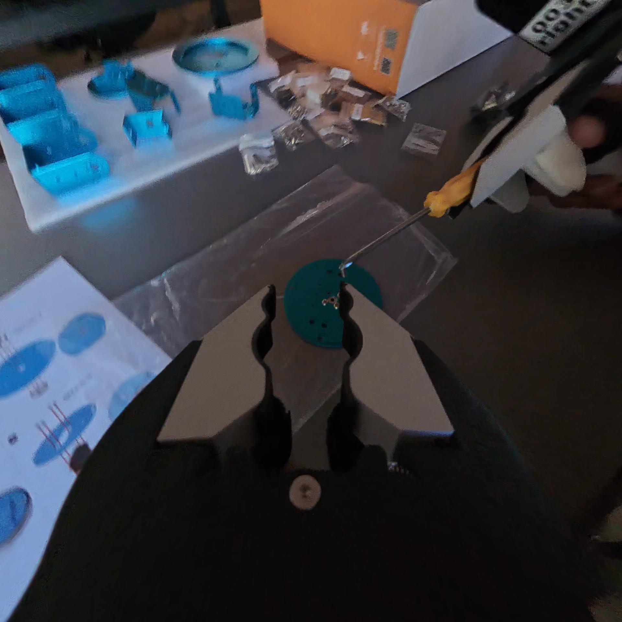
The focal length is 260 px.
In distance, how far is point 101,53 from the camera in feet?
4.616

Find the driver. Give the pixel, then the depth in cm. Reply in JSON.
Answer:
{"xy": [444, 198], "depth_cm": 16.9}

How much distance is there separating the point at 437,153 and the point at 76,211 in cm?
39.6

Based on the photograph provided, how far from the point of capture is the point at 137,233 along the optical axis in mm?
255

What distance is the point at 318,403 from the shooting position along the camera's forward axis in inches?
7.21

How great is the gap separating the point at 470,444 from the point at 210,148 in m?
0.366

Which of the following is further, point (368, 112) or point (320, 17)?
point (320, 17)

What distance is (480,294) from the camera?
22.0cm

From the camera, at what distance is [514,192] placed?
20.6 cm

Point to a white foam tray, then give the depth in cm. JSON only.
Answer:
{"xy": [111, 161], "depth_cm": 29.8}

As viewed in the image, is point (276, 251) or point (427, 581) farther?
point (276, 251)

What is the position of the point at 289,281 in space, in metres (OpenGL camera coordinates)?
(-0.018, 0.025, -0.223)

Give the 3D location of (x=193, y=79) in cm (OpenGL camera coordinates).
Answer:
(-16.1, 31.7, -35.7)

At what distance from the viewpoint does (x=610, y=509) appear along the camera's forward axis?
0.506 ft

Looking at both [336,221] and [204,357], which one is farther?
[336,221]

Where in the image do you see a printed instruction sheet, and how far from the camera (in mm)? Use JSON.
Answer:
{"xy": [43, 363], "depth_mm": 198}

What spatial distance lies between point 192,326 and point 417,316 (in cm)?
18.2

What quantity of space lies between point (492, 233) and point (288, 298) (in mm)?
206

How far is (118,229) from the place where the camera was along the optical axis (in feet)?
0.845

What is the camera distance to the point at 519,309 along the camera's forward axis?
0.213m

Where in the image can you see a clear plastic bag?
(242, 266)

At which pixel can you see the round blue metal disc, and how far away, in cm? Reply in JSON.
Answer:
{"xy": [314, 311], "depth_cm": 21.0}
